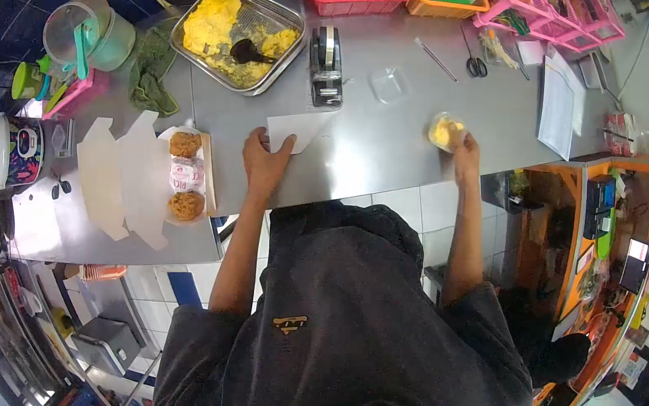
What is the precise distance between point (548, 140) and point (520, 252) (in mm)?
1047

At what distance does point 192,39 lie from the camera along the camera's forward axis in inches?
16.96

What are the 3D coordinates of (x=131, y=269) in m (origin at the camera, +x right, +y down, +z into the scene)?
(-1.354, 0.499, 1.392)

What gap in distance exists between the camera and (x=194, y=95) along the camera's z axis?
49.7 centimetres

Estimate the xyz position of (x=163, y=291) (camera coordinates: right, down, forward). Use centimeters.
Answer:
(-109.6, 63.0, 143.9)

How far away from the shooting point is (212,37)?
0.455m

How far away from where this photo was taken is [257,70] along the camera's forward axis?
0.466 meters

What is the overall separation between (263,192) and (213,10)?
446 mm

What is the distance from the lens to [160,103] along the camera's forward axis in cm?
47.6

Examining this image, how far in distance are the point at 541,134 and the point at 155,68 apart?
41.97 inches

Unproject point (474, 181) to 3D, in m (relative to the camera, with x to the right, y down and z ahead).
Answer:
(0.296, -0.039, 0.440)

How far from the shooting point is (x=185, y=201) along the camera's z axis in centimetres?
47.8

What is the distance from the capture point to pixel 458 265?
40.5cm

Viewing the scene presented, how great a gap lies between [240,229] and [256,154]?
0.137 m

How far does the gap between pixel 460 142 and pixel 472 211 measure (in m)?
0.140

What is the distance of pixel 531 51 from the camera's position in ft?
1.618

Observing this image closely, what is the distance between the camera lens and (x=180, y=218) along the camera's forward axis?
1.583ft

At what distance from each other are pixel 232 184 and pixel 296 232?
0.179 metres
